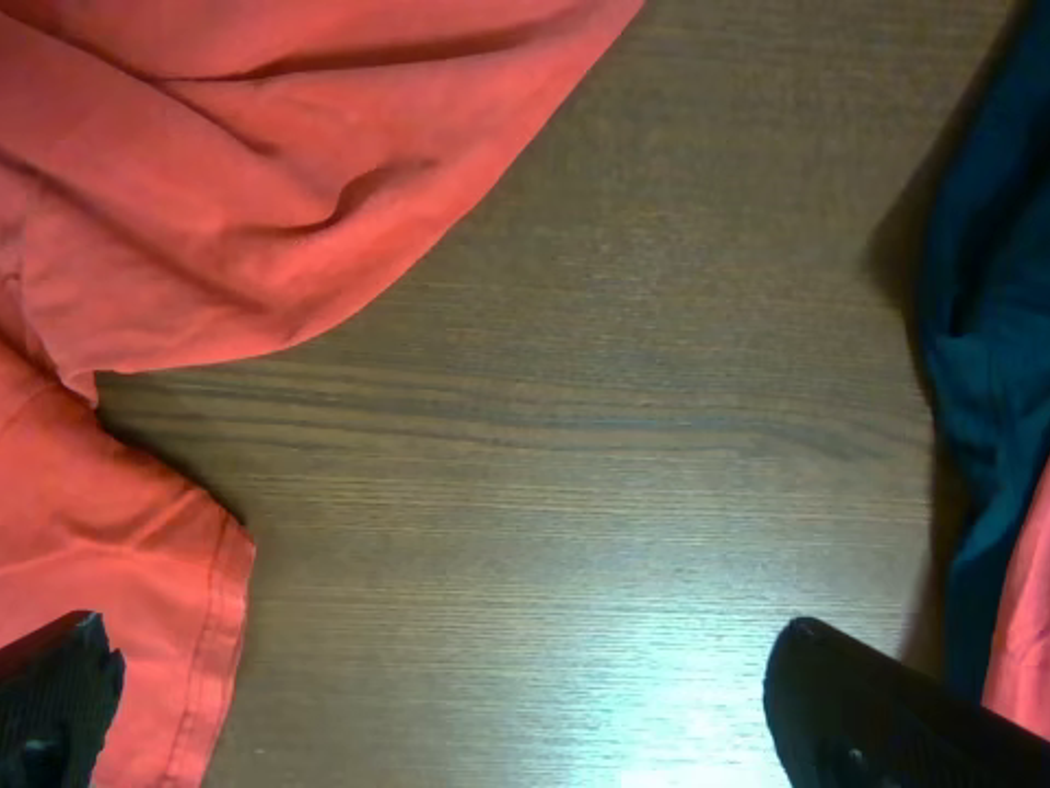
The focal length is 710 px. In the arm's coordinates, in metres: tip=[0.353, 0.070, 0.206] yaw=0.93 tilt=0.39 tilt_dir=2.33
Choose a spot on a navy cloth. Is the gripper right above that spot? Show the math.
Navy cloth: at (1037, 222)
Going straight down, the gripper lands at: (407, 450)
Offset right in the picture ≈ 0.260 m
Offset up in the picture ≈ 0.098 m
Picture right, in the arm's axes = (cos(yaw), sin(yaw)) = (cos(0.93), sin(0.93)) = (0.598, 0.802)
Picture up, in the arm's axes = (-sin(yaw), cos(yaw)) = (-0.802, 0.598)
Move = offset right × picture right + offset up × picture up = 0.260 × (0.598, 0.802) + 0.098 × (-0.802, 0.598) = (0.077, 0.267) m
New position = tip + move = (0.353, 0.070) + (0.077, 0.267) = (0.430, 0.337) m
Distance to move = √(0.077² + 0.267²) = 0.278 m
Lined up (within 0.02 m)? 0.278 ≥ 0.02, so no
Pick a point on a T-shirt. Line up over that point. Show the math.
T-shirt: at (79, 187)
Going straight down, the gripper lands at: (407, 450)
Offset right in the picture ≈ -0.138 m
Offset up in the picture ≈ 0.110 m
Picture right, in the arm's axes = (cos(yaw), sin(yaw)) = (cos(0.93), sin(0.93)) = (0.598, 0.802)
Picture up, in the arm's axes = (-sin(yaw), cos(yaw)) = (-0.802, 0.598)
Move = offset right × picture right + offset up × picture up = -0.138 × (0.598, 0.802) + 0.110 × (-0.802, 0.598) = (-0.171, -0.045) m
New position = tip + move = (0.353, 0.070) + (-0.171, -0.045) = (0.182, 0.025) m
Distance to move = √((-0.171)² + (-0.045)²) = 0.177 m
Lined up before the move (within 0.02 m)? 0.177 ≥ 0.02, so no
